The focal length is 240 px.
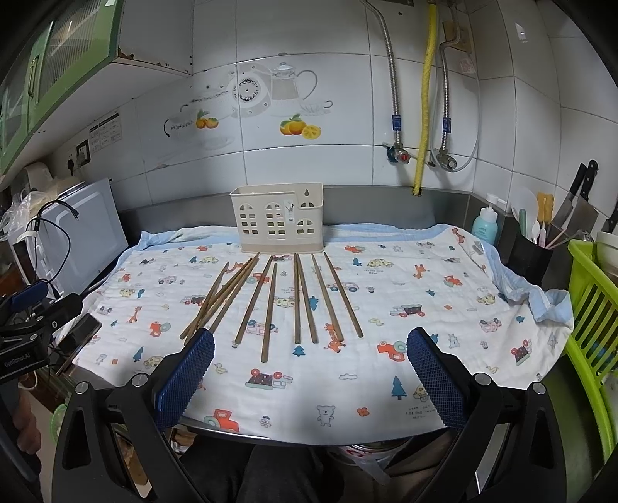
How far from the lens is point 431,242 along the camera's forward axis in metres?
0.545

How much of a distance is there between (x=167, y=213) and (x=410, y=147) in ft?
2.335

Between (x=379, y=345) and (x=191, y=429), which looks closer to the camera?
(x=191, y=429)

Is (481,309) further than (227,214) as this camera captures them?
No

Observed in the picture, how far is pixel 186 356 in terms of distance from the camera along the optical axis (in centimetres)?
8.0

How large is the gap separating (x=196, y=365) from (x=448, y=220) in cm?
71.4

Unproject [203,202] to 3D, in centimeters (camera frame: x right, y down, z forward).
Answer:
(-28.8, -16.7, 59.5)

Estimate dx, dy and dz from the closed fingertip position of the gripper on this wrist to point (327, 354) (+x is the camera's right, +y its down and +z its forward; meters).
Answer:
(0.025, 0.085, 0.173)

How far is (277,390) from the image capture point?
0.256 metres

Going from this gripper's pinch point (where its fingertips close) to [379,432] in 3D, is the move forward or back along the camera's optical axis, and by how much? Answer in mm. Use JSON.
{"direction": "forward", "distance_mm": 72}

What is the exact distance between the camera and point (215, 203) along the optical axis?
1.957ft

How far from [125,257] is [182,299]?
0.352m

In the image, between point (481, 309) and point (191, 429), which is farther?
point (481, 309)

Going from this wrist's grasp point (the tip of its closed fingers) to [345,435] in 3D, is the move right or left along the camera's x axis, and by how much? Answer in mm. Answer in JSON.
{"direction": "right", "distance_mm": 38}

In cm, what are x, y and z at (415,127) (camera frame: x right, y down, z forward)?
(27.5, -34.8, 49.5)

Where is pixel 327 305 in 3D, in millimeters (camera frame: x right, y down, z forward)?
(31, 68, 382)

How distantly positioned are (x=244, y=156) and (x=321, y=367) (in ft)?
1.722

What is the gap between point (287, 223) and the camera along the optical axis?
19.38 inches

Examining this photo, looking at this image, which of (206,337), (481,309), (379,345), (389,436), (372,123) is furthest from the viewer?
(372,123)

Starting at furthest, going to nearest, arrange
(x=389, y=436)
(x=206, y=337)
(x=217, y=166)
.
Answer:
(x=217, y=166) > (x=389, y=436) > (x=206, y=337)

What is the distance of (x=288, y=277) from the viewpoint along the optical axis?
45.2cm

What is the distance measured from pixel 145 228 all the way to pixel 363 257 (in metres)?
0.667

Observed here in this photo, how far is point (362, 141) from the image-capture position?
53.2 centimetres

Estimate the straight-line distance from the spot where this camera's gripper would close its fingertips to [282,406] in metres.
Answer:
0.170

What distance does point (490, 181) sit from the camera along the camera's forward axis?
0.480 m

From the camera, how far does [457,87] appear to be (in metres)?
0.411

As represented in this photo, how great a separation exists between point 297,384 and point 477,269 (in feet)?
1.469
